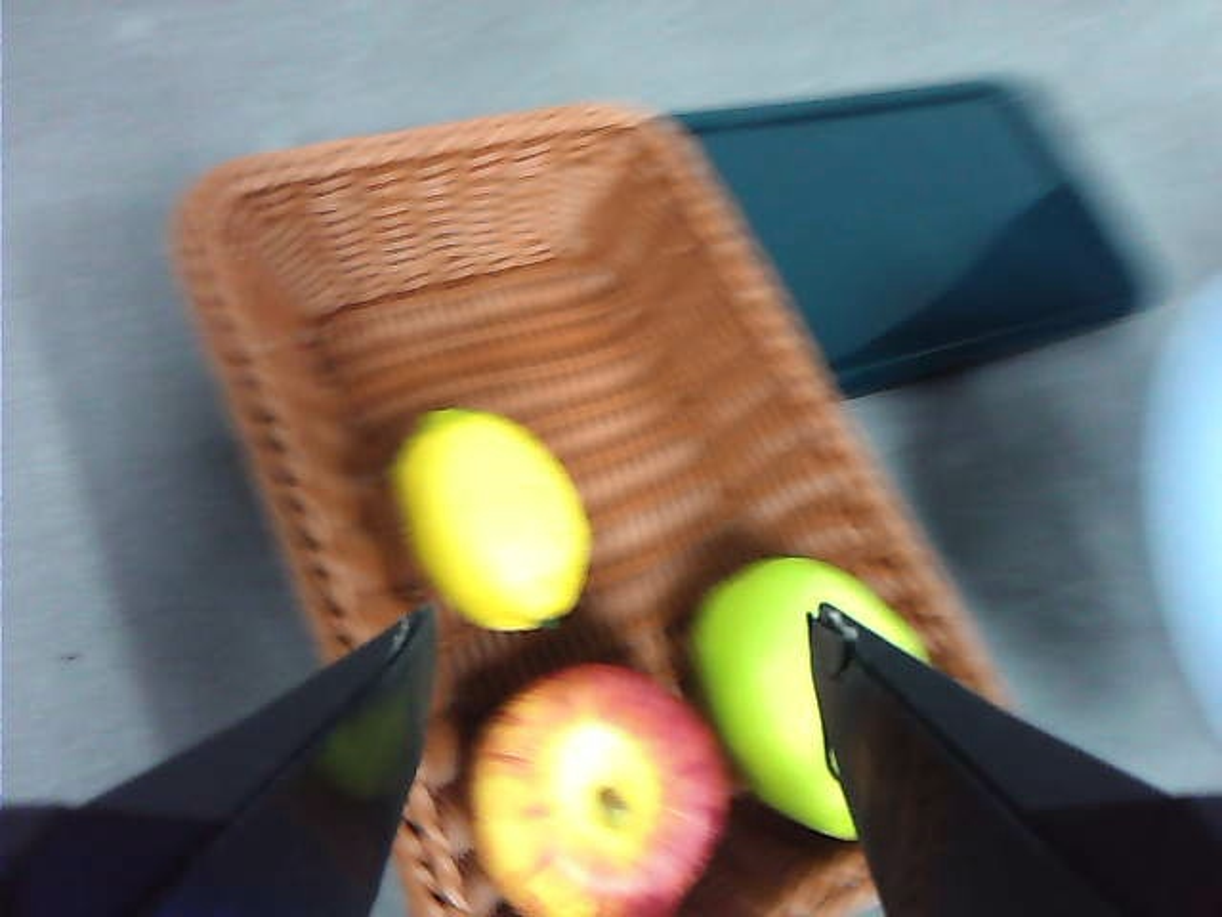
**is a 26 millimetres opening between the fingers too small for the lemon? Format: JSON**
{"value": true}

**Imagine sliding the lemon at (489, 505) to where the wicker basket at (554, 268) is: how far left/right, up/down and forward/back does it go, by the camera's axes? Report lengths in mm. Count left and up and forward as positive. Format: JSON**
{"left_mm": -12, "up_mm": 97, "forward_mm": 107}

